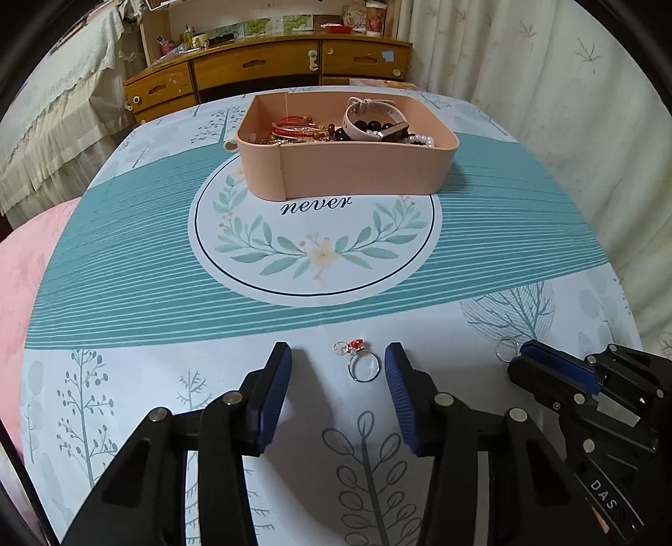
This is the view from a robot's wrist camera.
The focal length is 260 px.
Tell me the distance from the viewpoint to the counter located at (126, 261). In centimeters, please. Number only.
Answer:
15.7
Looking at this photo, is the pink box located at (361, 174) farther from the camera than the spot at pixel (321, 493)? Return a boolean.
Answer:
true
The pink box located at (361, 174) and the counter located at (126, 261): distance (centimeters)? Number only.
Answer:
19.7
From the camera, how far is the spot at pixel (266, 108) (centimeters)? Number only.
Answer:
22.0
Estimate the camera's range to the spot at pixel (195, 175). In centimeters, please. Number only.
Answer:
20.9
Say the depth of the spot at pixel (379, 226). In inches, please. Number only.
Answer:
6.9
